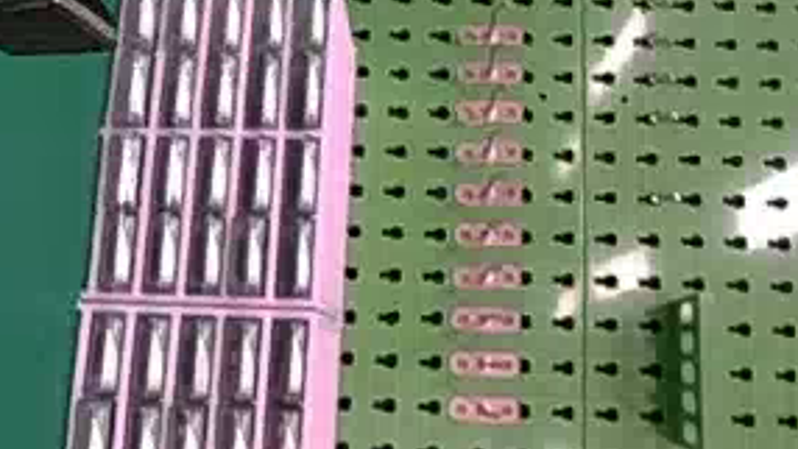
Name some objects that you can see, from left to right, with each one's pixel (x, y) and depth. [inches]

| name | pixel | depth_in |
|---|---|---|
| pink plastic clip | [464, 363] | 26.8 |
| pink plastic clip | [464, 408] | 26.5 |
| pink plastic clip | [467, 319] | 27.1 |
| pink plastic clip | [467, 277] | 27.4 |
| pink plastic clip | [472, 112] | 28.4 |
| pink plastic clip | [472, 34] | 29.0 |
| pink plastic clip | [484, 193] | 27.9 |
| pink plastic clip | [492, 232] | 27.6 |
| pink plastic clip | [492, 151] | 28.1 |
| pink plastic clip | [500, 73] | 28.7 |

